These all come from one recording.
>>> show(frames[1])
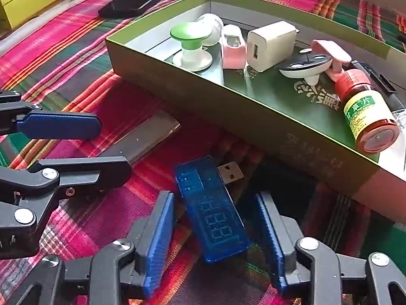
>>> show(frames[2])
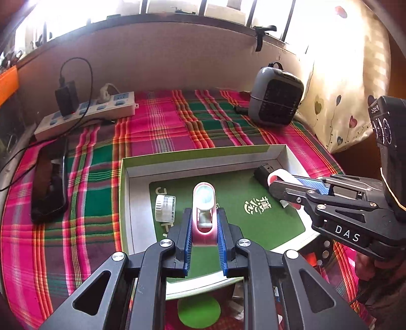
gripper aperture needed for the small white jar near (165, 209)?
1.9 cm
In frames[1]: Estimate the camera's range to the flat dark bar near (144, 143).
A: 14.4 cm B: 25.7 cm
A
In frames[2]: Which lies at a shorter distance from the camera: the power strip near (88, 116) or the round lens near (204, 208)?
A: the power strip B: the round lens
B
